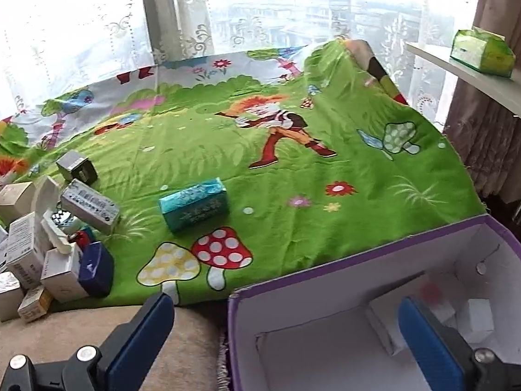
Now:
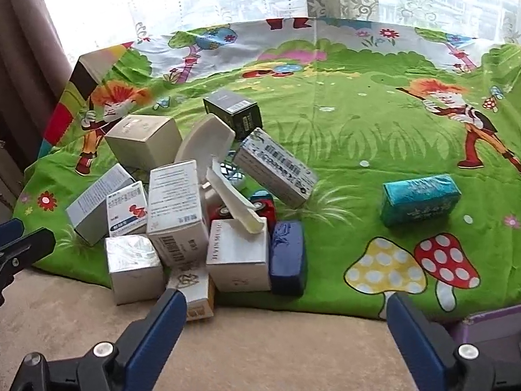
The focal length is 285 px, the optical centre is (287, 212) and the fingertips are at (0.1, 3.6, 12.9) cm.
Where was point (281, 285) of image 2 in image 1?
[90, 289]
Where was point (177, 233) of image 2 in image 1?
[21, 260]
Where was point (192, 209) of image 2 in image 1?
[28, 244]
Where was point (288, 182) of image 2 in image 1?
[95, 214]
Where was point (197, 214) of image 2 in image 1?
[31, 246]
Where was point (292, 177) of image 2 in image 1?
[98, 211]
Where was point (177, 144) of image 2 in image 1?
[31, 203]
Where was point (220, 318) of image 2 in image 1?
[50, 317]
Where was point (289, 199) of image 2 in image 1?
[100, 228]
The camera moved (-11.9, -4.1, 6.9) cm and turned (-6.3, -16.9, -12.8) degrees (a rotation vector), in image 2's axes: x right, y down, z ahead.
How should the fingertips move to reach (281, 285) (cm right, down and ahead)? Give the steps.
Match in image 1: (90, 289)
Lens distortion: too large to triangulate
Estimated depth ≈ 19.5 cm
Right of the camera = (x - centre x) * depth / focal length = (281 - 287) * 19.5 / 285 = -0.4 cm
Down from the camera = (y - centre y) * depth / focal length = (285 - 212) * 19.5 / 285 = 5.0 cm
From the fingertips = (right, down, depth) - fingertips = (-0.4, 5.0, 19.5) - (0.1, 3.6, 12.9) = (-0.5, 1.4, 6.6) cm
Between the fingers? no
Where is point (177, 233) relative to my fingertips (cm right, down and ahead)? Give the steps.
Match in image 1: (21, 260)
Lens distortion: too large to triangulate
Estimated depth ≈ 17.3 cm
Right of the camera ≈ -7.1 cm
Down from the camera ≈ 1.3 cm
From the fingertips = (right, down, depth) - fingertips = (-7.1, 1.3, 17.3) - (0.1, 3.6, 12.9) = (-7.2, -2.3, 4.4) cm
Between the fingers? no
